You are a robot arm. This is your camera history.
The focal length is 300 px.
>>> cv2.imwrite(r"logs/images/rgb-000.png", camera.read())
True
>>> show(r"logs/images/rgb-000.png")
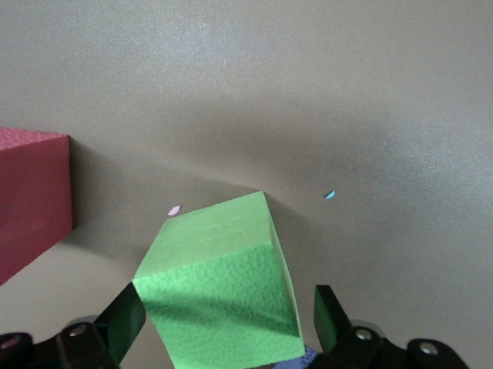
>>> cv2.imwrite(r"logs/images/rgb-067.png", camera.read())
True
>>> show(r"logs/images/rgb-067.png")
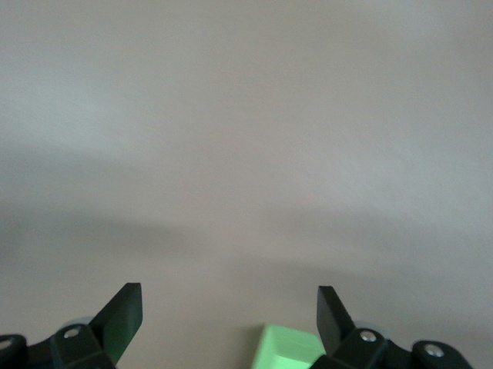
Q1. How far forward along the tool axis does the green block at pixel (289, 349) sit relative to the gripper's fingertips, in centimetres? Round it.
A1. 13 cm.

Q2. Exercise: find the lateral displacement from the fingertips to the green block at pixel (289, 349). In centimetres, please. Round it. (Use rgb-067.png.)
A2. 5 cm to the right.

